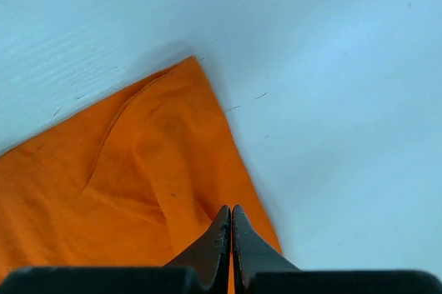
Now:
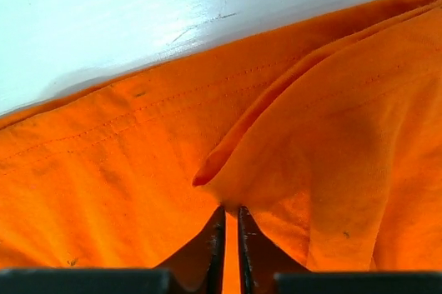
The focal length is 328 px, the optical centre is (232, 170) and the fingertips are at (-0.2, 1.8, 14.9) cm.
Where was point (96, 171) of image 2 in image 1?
[20, 199]
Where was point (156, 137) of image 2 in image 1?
[55, 171]
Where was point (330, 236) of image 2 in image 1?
[164, 199]
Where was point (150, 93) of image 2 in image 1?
[46, 146]
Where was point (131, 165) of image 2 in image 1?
[43, 192]
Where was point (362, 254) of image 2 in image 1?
[187, 204]
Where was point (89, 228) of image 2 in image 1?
[22, 244]
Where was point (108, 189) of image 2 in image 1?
[31, 211]
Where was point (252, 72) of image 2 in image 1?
[99, 123]
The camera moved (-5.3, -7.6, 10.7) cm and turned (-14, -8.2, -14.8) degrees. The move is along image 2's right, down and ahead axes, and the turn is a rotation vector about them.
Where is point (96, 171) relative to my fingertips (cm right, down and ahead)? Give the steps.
In image 1: (20, 199)
Lens distortion: small
Corrected for the turn = (20, 199) rotated by (14, 8.2, 14.8) degrees = (86, 73)
Disparity in y = 73 − 171 = -98 px
Pixels from centre = 73 − 170 = -97 px
Depth = (focal length × move down − pixels from centre × move ahead) / disparity = (328 × (-7.6) − (-97) × 10.7) / (-98) = (-2492.8 − (-1037.9)) / (-98) = -1454.9 / (-98) = 14.8 cm
Right of the camera = (x − centre x) × depth / focal length = (96 − 232) × 14.8 / 328 = -6.1 cm
Down from the camera = (y − centre y) × depth / focal length = (171 − 170) × 14.8 / 328 = 0.0 cm
Offset = (right, down, depth) − fingertips = (-6.1, 0.0, 14.8) − (-0.2, 1.8, 14.9) = (-5.9, -1.8, -0.1) cm
Between the fingers? no
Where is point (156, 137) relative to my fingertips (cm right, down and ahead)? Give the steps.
In image 1: (55, 171)
Lens distortion: small
Corrected for the turn = (55, 171) rotated by (14, 8.2, 14.8) degrees = (121, 53)
Disparity in y = 53 − 137 = -84 px
Pixels from centre = 53 − 170 = -117 px
Depth = (focal length × move down − pixels from centre × move ahead) / disparity = (328 × (-7.6) − (-117) × 10.7) / (-84) = (-2492.8 − (-1251.9)) / (-84) = -1240.9 / (-84) = 14.8 cm
Right of the camera = (x − centre x) × depth / focal length = (156 − 232) × 14.8 / 328 = -3.4 cm
Down from the camera = (y − centre y) × depth / focal length = (137 − 170) × 14.8 / 328 = -1.5 cm
Offset = (right, down, depth) − fingertips = (-3.4, -1.5, 14.8) − (-0.2, 1.8, 14.9) = (-3.2, -3.3, -0.1) cm
Between the fingers? no
